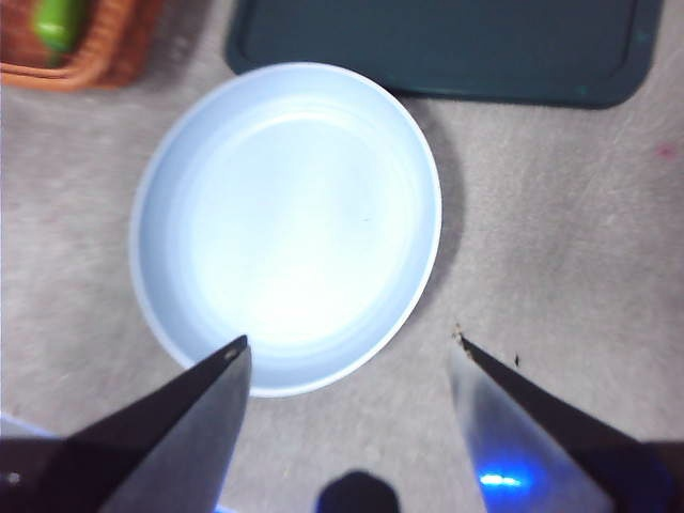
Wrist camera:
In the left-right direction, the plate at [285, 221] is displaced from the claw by 4.1 centimetres to the left.
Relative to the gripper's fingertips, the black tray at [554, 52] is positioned 11.6 centimetres to the right, 8.0 centimetres up and 18.3 centimetres forward.
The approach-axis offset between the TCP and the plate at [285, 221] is 18.4 centimetres.
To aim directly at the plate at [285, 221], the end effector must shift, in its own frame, down.
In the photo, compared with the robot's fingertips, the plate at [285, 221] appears higher.
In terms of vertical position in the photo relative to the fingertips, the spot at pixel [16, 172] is further up.
